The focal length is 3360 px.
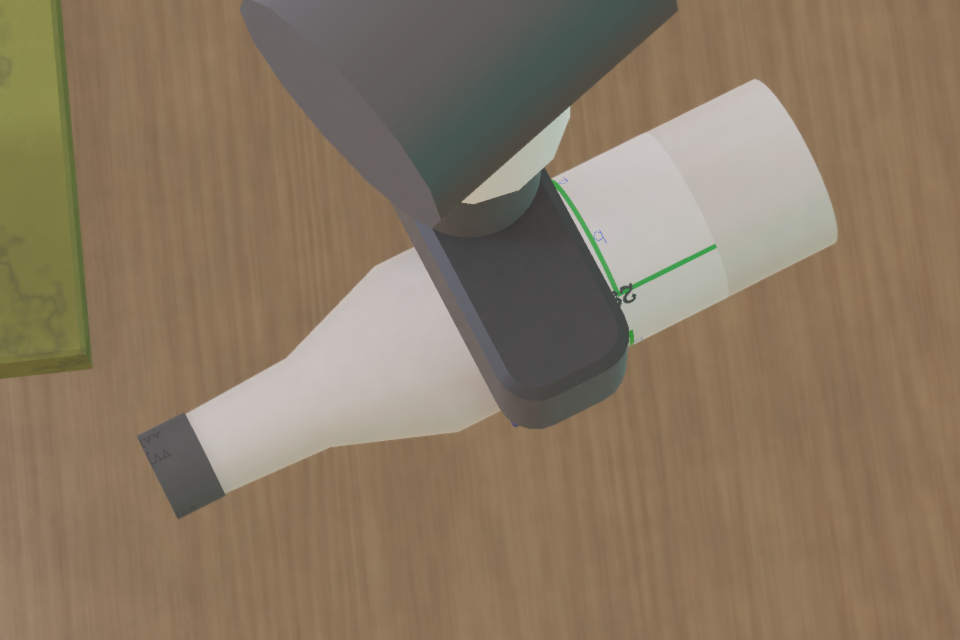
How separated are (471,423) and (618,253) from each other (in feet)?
0.241

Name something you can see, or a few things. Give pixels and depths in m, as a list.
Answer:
- bottle [407,354]: 1.058 m

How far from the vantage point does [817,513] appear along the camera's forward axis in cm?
219.8

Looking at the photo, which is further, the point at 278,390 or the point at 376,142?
the point at 278,390

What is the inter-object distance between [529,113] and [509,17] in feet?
0.085

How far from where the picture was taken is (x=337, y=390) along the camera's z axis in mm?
1064

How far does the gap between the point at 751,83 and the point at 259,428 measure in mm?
195

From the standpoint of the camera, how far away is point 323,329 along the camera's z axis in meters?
1.074

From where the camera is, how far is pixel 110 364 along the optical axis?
7.290ft

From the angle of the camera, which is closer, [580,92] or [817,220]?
[580,92]

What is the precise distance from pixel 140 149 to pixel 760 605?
514 mm

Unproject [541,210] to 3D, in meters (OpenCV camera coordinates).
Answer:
(0.017, -0.030, 0.933)

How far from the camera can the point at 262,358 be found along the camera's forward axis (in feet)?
7.294

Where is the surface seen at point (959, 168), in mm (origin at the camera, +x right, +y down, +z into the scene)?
(322, -102, 2258)

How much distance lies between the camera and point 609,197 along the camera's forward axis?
1.069m

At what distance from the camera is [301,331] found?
222.8 cm

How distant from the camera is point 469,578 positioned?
2186 millimetres
